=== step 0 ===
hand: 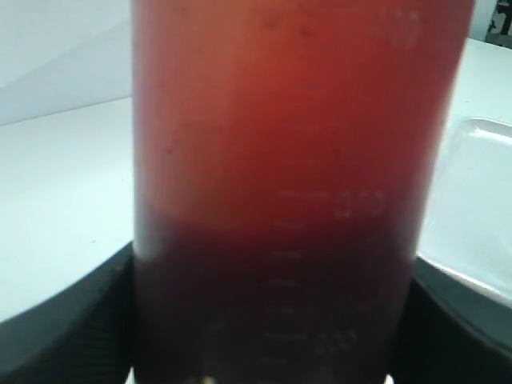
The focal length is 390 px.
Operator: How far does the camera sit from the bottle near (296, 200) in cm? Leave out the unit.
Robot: 6.3
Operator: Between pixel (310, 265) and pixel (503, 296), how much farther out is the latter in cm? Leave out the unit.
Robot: 17.6
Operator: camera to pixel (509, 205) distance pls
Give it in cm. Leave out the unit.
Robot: 32.3
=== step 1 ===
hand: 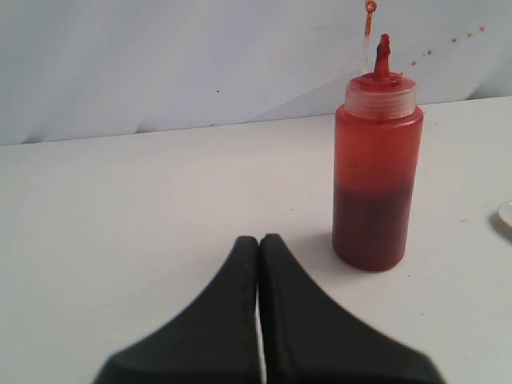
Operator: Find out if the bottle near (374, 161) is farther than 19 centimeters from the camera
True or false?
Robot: True
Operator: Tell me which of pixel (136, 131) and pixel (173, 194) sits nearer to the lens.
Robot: pixel (173, 194)
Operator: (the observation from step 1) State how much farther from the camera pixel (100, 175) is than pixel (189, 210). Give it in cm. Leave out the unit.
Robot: 9.2
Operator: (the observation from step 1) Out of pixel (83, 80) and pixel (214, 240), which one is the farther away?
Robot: pixel (83, 80)
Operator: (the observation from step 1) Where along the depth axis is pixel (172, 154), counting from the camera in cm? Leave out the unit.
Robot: 61.4
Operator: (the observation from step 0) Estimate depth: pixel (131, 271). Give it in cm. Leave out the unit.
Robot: 9.2
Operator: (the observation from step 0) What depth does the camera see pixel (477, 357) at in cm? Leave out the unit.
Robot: 6.7
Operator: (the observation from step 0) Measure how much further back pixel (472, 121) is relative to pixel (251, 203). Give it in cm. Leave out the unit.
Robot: 36.8
